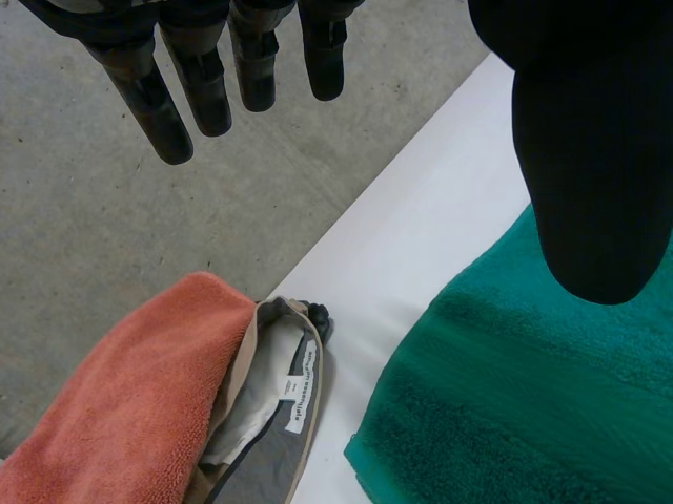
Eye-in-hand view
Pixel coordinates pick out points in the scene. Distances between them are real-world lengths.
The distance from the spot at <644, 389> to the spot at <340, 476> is 7 in.
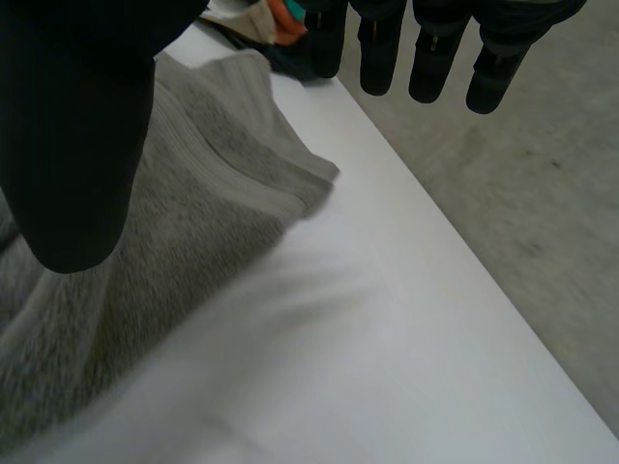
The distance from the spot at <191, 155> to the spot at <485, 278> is 18 in.
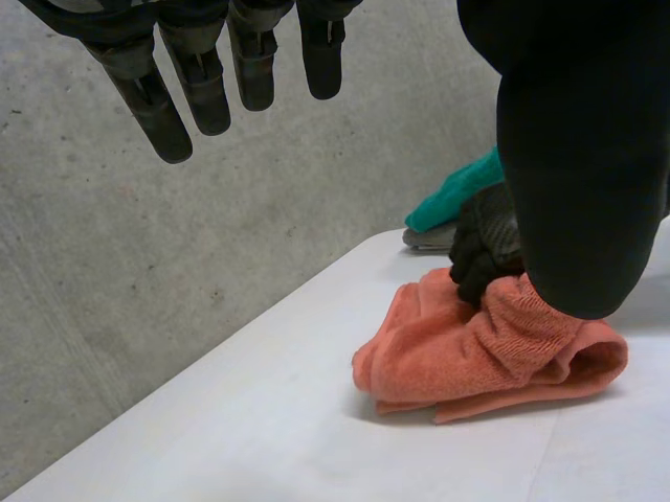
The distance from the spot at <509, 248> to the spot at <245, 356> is 16 in.
